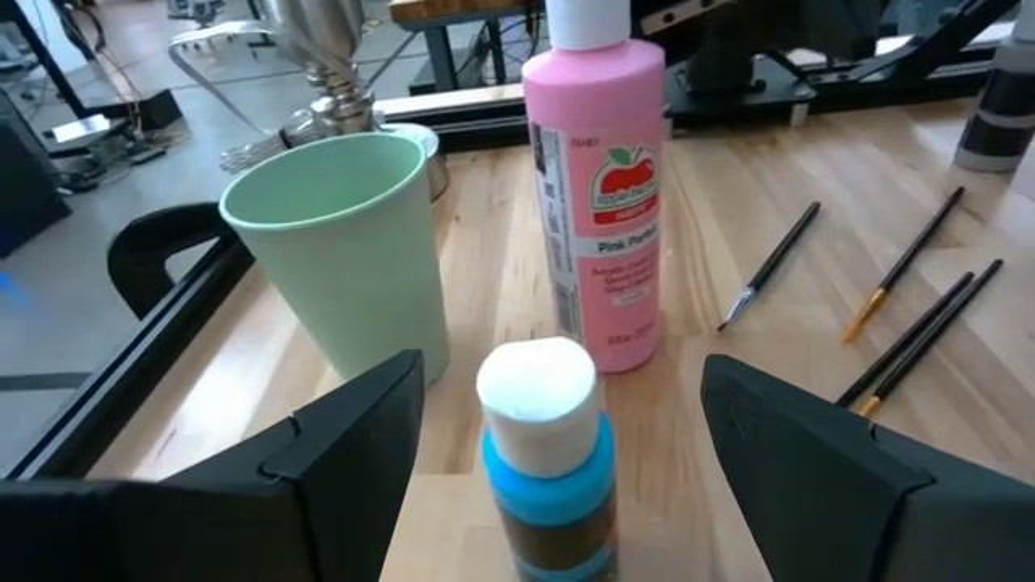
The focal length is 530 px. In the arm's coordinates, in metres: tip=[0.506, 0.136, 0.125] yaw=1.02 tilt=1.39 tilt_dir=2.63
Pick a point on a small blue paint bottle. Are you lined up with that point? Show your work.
Small blue paint bottle: pixel (544, 461)
Going straight down, the gripper lands at: (574, 414)
Error right in the image ≈ -0.009 m
Error up in the image ≈ -0.003 m
Image right, in the arm's axes = (cos(yaw), sin(yaw)) = (cos(1.02), sin(1.02)) = (0.523, 0.852)
Image up, in the arm's axes = (-sin(yaw), cos(yaw)) = (-0.852, 0.523)
Move = error right × image right + error up × image up = -0.009 × (0.523, 0.852) + (-0.003) × (-0.852, 0.523) = (-0.002, -0.009) m
Target = tip + move = (0.506, 0.136) + (-0.002, -0.009) = (0.504, 0.127) m
Distance to move = √((-0.002)² + (-0.009)²) = 0.009 m
Lined up (within 0.02 m)? 0.009 < 0.02, so yes
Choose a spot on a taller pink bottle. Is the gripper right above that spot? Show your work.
Taller pink bottle: pixel (602, 193)
Going straight down, the gripper lands at: (574, 414)
Error right in the image ≈ 0.019 m
Error up in the image ≈ 0.095 m
Image right, in the arm's axes = (cos(yaw), sin(yaw)) = (cos(1.02), sin(1.02)) = (0.523, 0.852)
Image up, in the arm's axes = (-sin(yaw), cos(yaw)) = (-0.852, 0.523)
Move = error right × image right + error up × image up = 0.019 × (0.523, 0.852) + 0.095 × (-0.852, 0.523) = (-0.071, 0.066) m
Target = tip + move = (0.506, 0.136) + (-0.071, 0.066) = (0.435, 0.202) m
Distance to move = √((-0.071)² + 0.066²) = 0.097 m
Lined up (within 0.02 m)? 0.097 ≥ 0.02, so no
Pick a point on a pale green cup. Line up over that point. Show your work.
Pale green cup: pixel (345, 257)
Going straight down, the gripper lands at: (574, 414)
Error right in the image ≈ -0.077 m
Error up in the image ≈ 0.087 m
Image right, in the arm's axes = (cos(yaw), sin(yaw)) = (cos(1.02), sin(1.02)) = (0.523, 0.852)
Image up, in the arm's axes = (-sin(yaw), cos(yaw)) = (-0.852, 0.523)
Move = error right × image right + error up × image up = -0.077 × (0.523, 0.852) + 0.087 × (-0.852, 0.523) = (-0.114, -0.020) m
Target = tip + move = (0.506, 0.136) + (-0.114, -0.020) = (0.392, 0.116) m
Distance to move = √((-0.114)² + (-0.020)²) = 0.116 m
Lined up to begin with (within 0.02 m)? 0.116 ≥ 0.02, so no
